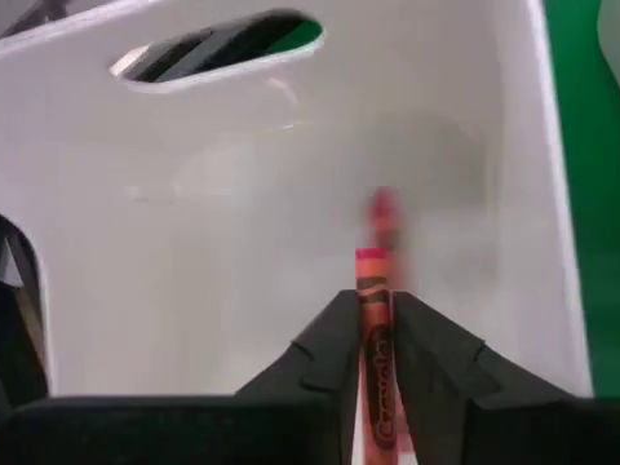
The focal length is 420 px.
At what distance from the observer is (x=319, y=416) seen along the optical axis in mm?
35

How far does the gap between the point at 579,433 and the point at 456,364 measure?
3.2 centimetres

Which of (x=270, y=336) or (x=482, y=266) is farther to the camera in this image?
(x=270, y=336)

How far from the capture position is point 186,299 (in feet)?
0.519

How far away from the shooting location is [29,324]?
0.212 meters

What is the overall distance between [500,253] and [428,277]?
0.025m

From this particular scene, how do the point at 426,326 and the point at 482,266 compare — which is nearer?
the point at 426,326

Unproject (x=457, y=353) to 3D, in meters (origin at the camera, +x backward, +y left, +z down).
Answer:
(-0.069, -0.025, 0.020)

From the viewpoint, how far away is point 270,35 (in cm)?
16.1

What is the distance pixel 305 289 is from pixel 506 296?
0.228 ft

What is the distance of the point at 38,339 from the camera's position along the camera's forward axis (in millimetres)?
211

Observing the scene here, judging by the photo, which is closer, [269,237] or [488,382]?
[488,382]

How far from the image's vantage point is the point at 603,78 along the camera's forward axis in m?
0.122

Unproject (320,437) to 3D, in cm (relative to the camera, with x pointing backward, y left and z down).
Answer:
(-3.5, -0.1, 1.7)

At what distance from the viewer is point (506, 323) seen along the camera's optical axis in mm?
130

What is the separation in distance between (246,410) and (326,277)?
118 mm

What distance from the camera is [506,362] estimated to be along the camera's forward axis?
6.6 cm

